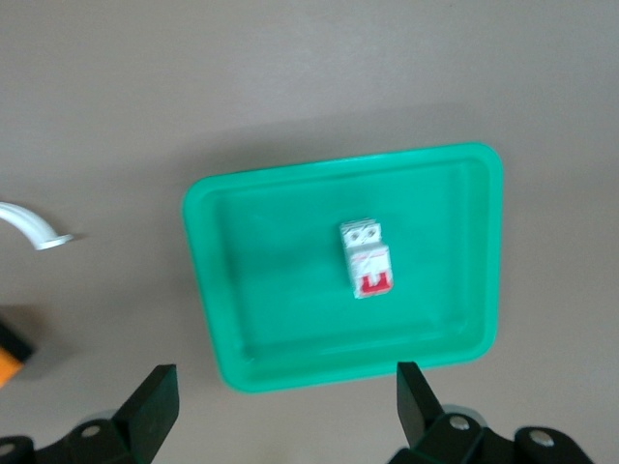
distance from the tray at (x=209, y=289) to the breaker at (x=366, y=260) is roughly 17.4 centimetres
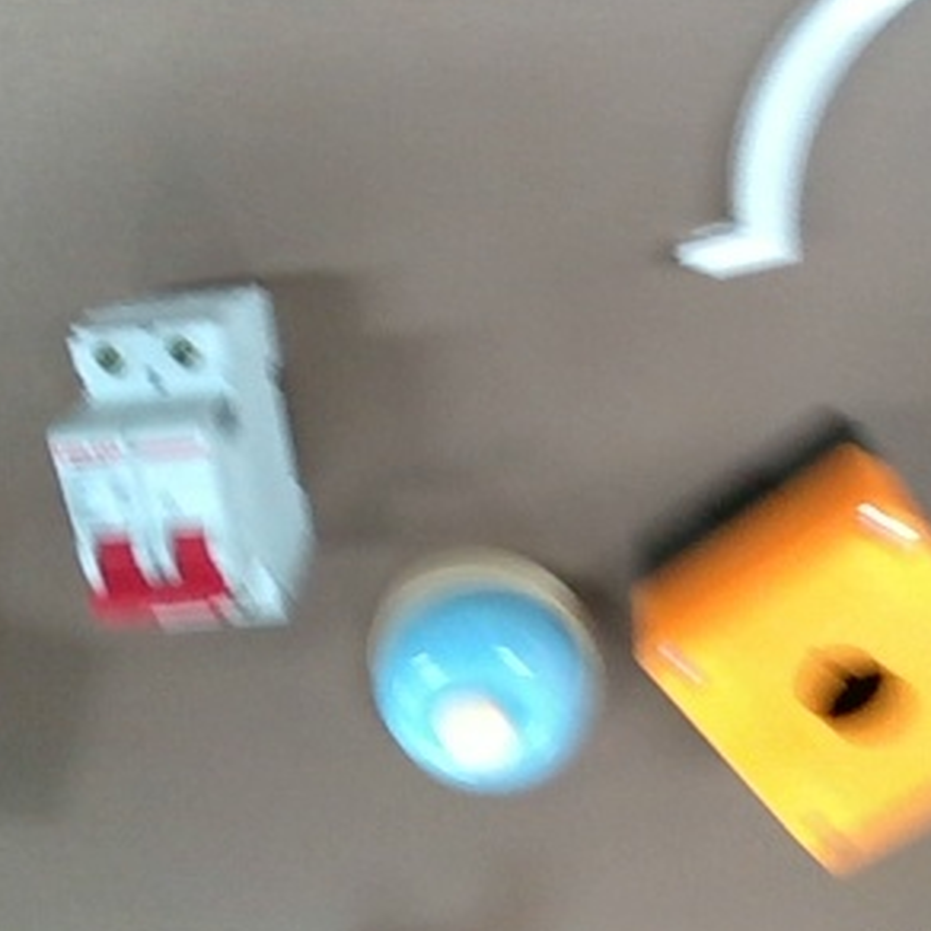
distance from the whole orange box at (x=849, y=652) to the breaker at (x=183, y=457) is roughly 16.0 centimetres
